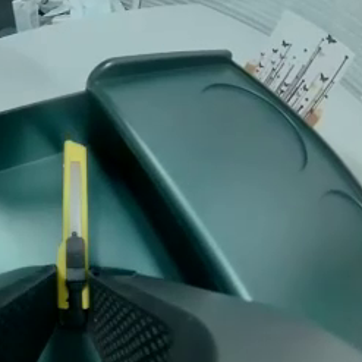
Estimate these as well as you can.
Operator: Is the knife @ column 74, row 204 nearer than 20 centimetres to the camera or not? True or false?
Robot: true
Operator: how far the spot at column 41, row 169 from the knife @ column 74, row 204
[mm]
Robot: approx 52 millimetres
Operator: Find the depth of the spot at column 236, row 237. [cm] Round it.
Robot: It's roughly 10 centimetres from the lens.
